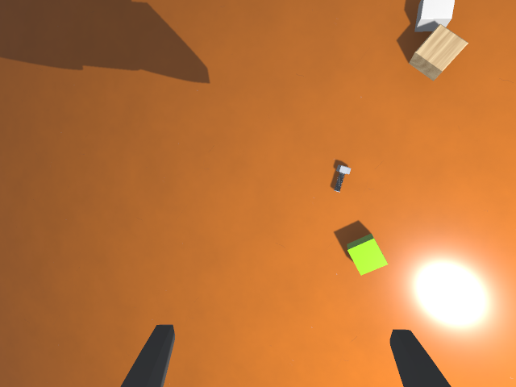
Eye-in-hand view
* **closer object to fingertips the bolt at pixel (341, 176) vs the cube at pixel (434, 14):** The bolt.
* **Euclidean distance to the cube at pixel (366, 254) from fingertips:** 26.9 centimeters.
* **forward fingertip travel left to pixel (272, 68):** 37.7 centimeters.
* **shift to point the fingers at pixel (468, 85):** Right 24.1 centimeters, up 7.3 centimeters.
